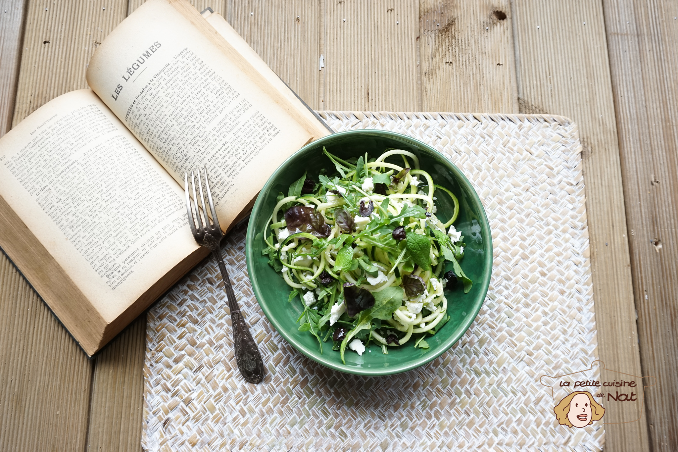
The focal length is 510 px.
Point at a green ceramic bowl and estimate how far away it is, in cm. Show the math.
Location: (457, 299)
Edges: (247, 240), (491, 262)
Span in pixels = √((491 − 247)² + (262 − 240)²) = 245 px
True span ≈ 20.6 cm
Distance = focal length × true span ÷ span in pixels = 510 × 20.6 ÷ 245 = 42.9 cm
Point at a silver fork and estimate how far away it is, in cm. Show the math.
Location: (212, 243)
Edges: (186, 172), (257, 381)
Span in pixels = √((257 − 186)² + (381 − 172)²) = 221 px
True span ≈ 19.4 cm
Distance = focal length × true span ÷ span in pixels = 510 × 19.4 ÷ 221 = 44.8 cm
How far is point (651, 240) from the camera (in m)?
0.517
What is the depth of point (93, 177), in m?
0.455
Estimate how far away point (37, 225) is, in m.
0.453
